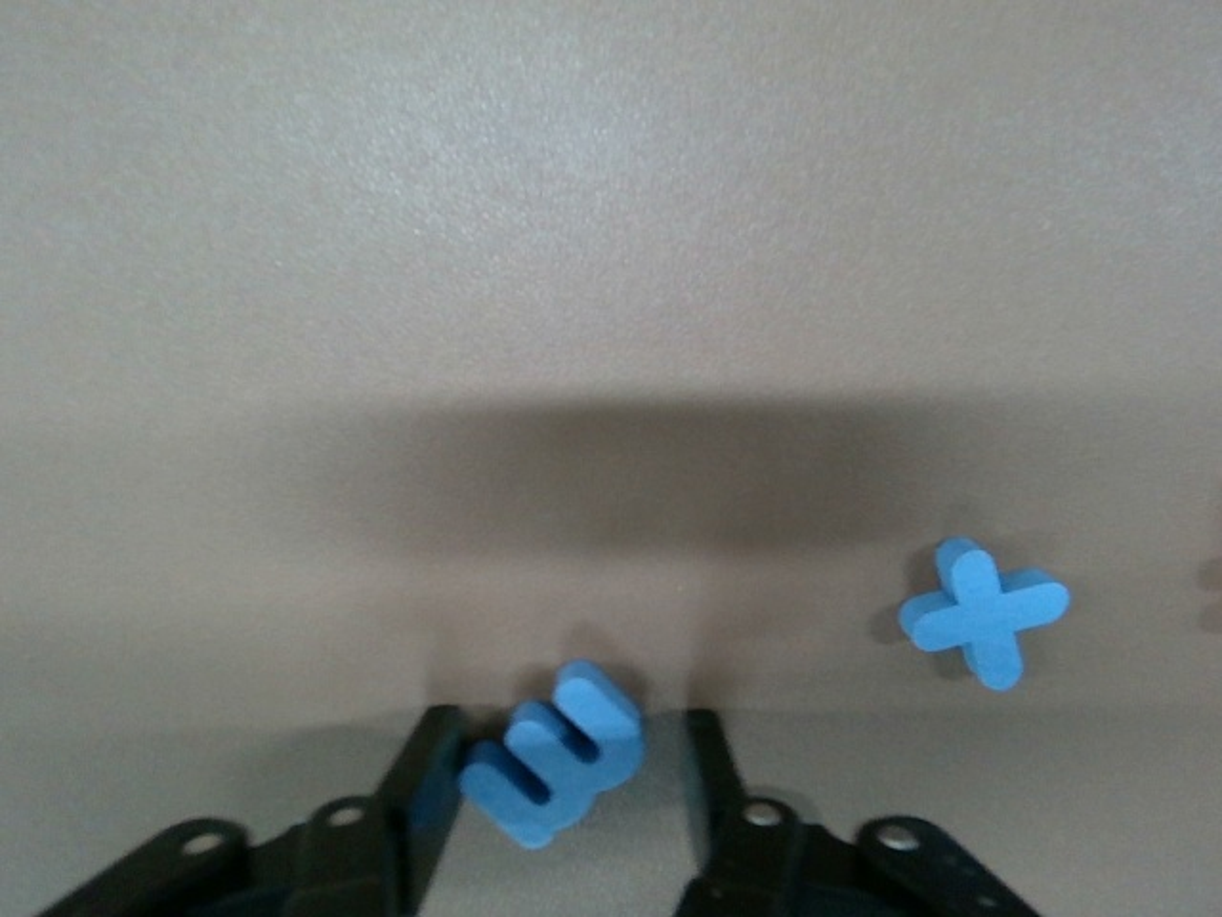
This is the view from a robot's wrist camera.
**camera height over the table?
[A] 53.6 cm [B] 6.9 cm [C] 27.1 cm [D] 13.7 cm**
[D] 13.7 cm

